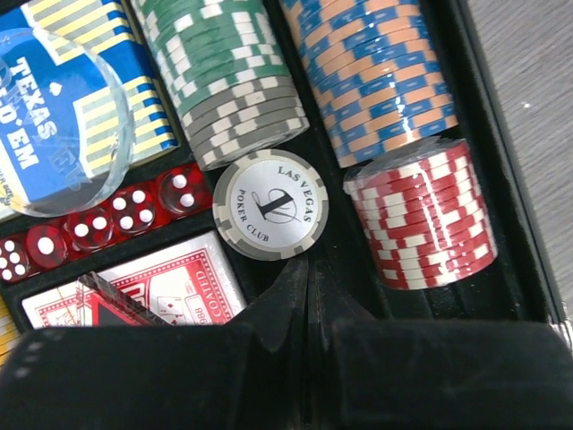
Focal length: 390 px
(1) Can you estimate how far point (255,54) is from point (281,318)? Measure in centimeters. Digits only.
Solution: 7.7
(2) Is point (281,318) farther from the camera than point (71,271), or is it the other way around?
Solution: point (71,271)
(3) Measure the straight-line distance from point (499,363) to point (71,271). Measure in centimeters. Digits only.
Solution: 16.9
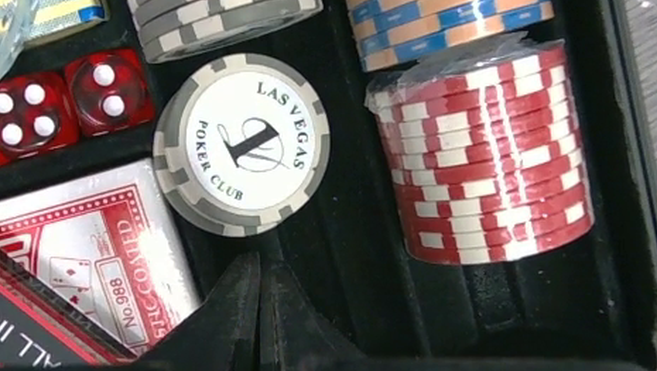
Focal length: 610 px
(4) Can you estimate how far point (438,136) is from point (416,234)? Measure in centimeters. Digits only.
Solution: 2.3
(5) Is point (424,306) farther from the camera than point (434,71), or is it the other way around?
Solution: point (424,306)
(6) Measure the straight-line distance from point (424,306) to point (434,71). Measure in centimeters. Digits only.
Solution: 6.3
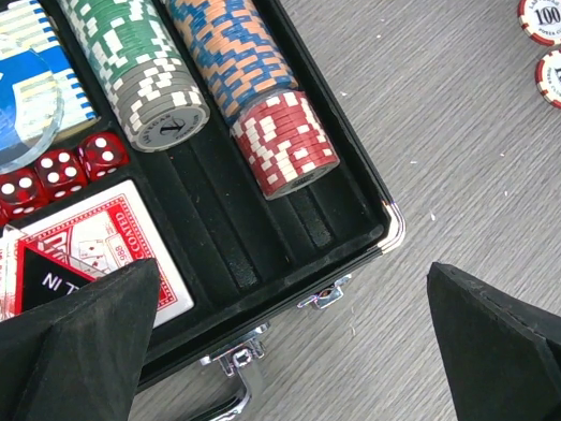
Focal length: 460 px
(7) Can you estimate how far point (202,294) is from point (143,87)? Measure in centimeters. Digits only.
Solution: 9.4
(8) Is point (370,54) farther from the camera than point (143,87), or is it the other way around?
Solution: point (370,54)
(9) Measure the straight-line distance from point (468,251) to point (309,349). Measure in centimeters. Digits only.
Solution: 10.5
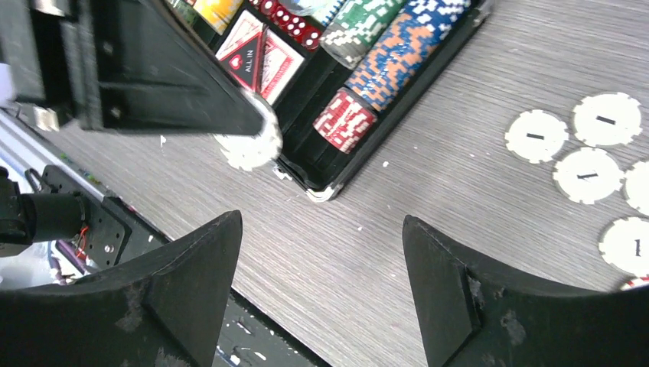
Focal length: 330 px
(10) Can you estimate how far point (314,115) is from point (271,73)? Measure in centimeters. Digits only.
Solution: 5.8
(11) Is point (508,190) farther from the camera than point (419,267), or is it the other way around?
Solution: point (508,190)
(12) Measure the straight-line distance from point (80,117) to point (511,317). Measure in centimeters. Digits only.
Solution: 18.3
